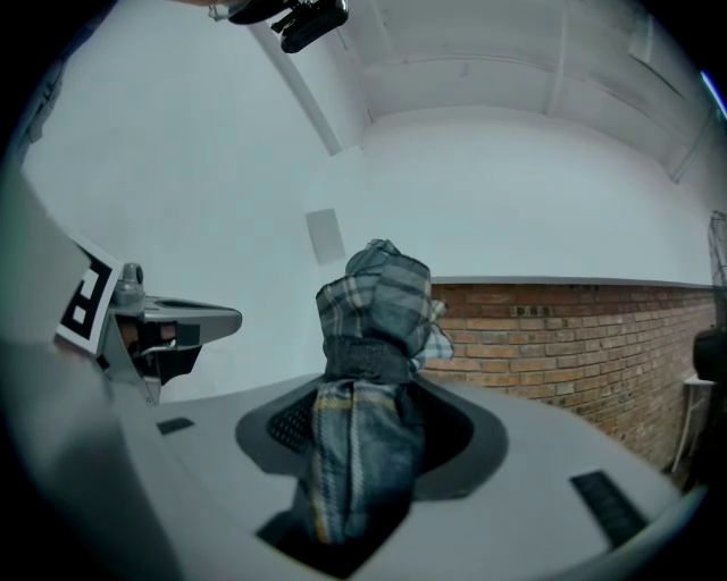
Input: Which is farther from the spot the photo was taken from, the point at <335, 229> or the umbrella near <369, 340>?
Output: point at <335, 229>
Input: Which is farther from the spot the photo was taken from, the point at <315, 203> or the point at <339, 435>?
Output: point at <315, 203>
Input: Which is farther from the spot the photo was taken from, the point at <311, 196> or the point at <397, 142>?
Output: point at <397, 142>
